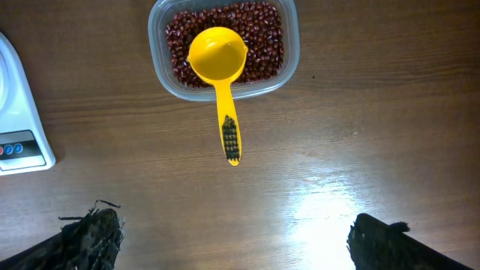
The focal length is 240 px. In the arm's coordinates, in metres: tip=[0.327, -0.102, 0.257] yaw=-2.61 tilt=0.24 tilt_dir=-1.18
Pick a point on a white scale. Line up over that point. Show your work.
White scale: at (27, 156)
Where the gripper would land: (233, 137)
Error right in the picture ≈ -0.294 m
Error up in the picture ≈ -0.045 m
Picture right, in the arm's axes = (cos(yaw), sin(yaw)) = (cos(-2.61), sin(-2.61)) = (-0.862, -0.507)
Picture up, in the arm's axes = (-sin(yaw), cos(yaw)) = (0.507, -0.862)
Move = error right · picture right + error up · picture up = -0.294 · (-0.862, -0.507) + (-0.045) · (0.507, -0.862) = (0.231, 0.188) m
New position = tip + move = (0.327, -0.102) + (0.231, 0.188) = (0.558, 0.086) m
Length of the move = √(0.231² + 0.188²) = 0.298 m
Lined up before the move (within 0.02 m)? 0.298 ≥ 0.02, so no
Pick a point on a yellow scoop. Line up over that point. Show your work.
Yellow scoop: at (217, 53)
Where the gripper would land: (233, 137)
Error right in the picture ≈ -0.018 m
Error up in the picture ≈ 0.090 m
Picture right, in the arm's axes = (cos(yaw), sin(yaw)) = (cos(-2.61), sin(-2.61)) = (-0.862, -0.507)
Picture up, in the arm's axes = (-sin(yaw), cos(yaw)) = (0.507, -0.862)
Move = error right · picture right + error up · picture up = -0.018 · (-0.862, -0.507) + 0.090 · (0.507, -0.862) = (0.061, -0.068) m
New position = tip + move = (0.327, -0.102) + (0.061, -0.068) = (0.388, -0.170) m
Length of the move = √(0.061² + (-0.068)²) = 0.091 m
Lined up before the move (within 0.02 m)? 0.091 ≥ 0.02, so no
